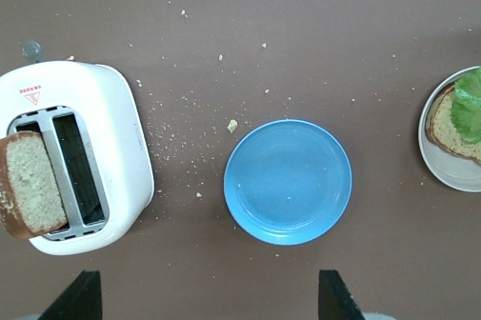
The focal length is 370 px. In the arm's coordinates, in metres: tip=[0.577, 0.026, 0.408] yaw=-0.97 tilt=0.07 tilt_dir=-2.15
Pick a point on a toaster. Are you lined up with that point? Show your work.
Toaster: pixel (80, 105)
Going straight down, the gripper lands at: (220, 137)
Offset right in the image ≈ -0.150 m
Offset up in the image ≈ 0.064 m
Image right, in the arm's axes = (cos(yaw), sin(yaw)) = (cos(-0.97), sin(-0.97)) = (0.565, -0.825)
Image up, in the arm's axes = (-sin(yaw), cos(yaw)) = (0.825, 0.565)
Move = offset right × image right + offset up × image up = -0.150 × (0.565, -0.825) + 0.064 × (0.825, 0.565) = (-0.032, 0.160) m
Goal = tip + move = (0.577, 0.026) + (-0.032, 0.160) = (0.545, 0.186) m
Distance to move = √((-0.032)² + 0.160²) = 0.163 m
Lined up (within 0.02 m)? 0.163 ≥ 0.02, so no
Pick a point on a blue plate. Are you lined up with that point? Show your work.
Blue plate: pixel (287, 181)
Going straight down, the gripper lands at: (220, 137)
Offset right in the image ≈ 0.103 m
Offset up in the image ≈ -0.073 m
Image right, in the arm's axes = (cos(yaw), sin(yaw)) = (cos(-0.97), sin(-0.97)) = (0.565, -0.825)
Image up, in the arm's axes = (-sin(yaw), cos(yaw)) = (0.825, 0.565)
Move = offset right × image right + offset up × image up = 0.103 × (0.565, -0.825) + (-0.073) × (0.825, 0.565) = (-0.002, -0.126) m
Goal = tip + move = (0.577, 0.026) + (-0.002, -0.126) = (0.575, -0.100) m
Distance to move = √((-0.002)² + (-0.126)²) = 0.126 m
Lined up (within 0.02 m)? 0.126 ≥ 0.02, so no
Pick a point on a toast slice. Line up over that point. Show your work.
Toast slice: pixel (23, 187)
Going straight down, the gripper lands at: (220, 137)
Offset right in the image ≈ -0.187 m
Offset up in the image ≈ -0.009 m
Image right, in the arm's axes = (cos(yaw), sin(yaw)) = (cos(-0.97), sin(-0.97)) = (0.565, -0.825)
Image up, in the arm's axes = (-sin(yaw), cos(yaw)) = (0.825, 0.565)
Move = offset right × image right + offset up × image up = -0.187 × (0.565, -0.825) + (-0.009) × (0.825, 0.565) = (-0.113, 0.149) m
Goal = tip + move = (0.577, 0.026) + (-0.113, 0.149) = (0.464, 0.175) m
Distance to move = √((-0.113)² + 0.149²) = 0.187 m
Lined up before the move (within 0.02 m)? 0.187 ≥ 0.02, so no
